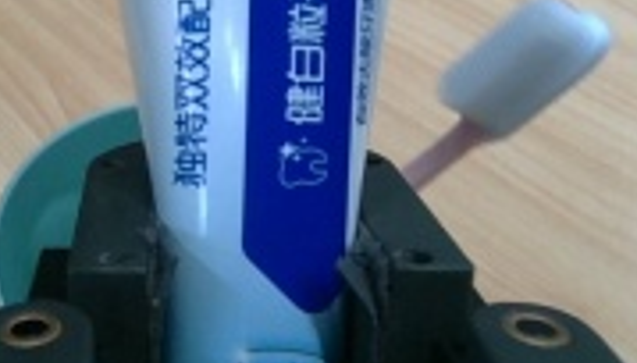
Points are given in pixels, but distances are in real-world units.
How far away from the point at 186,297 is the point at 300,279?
0.040 feet

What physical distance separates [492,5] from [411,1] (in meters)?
0.040

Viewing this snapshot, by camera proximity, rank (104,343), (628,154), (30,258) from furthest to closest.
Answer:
(628,154) > (30,258) > (104,343)

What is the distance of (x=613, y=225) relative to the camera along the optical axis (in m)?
0.328

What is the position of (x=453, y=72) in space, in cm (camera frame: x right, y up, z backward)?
(2.4, 2.0, -15.2)

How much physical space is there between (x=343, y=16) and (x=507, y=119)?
0.079m

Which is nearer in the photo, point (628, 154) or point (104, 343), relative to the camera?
point (104, 343)

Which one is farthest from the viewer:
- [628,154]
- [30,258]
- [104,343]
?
[628,154]

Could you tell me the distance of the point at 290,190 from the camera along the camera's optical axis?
8.1 cm

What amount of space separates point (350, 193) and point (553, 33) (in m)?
0.074

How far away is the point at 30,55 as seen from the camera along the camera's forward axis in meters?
0.353

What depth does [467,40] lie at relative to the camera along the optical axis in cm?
38.8

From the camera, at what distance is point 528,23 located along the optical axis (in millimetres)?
144

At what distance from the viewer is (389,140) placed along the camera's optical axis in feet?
1.126

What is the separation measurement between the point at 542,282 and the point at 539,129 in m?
0.078

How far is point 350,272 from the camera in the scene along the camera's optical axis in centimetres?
8.5

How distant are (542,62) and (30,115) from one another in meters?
0.250

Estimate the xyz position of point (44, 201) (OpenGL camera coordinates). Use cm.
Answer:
(-7.3, -0.5, -19.8)

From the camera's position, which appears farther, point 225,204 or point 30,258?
point 30,258

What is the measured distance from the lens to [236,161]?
0.262ft

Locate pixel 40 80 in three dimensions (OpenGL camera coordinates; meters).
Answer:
(-0.129, 0.047, -0.344)

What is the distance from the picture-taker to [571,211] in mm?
329
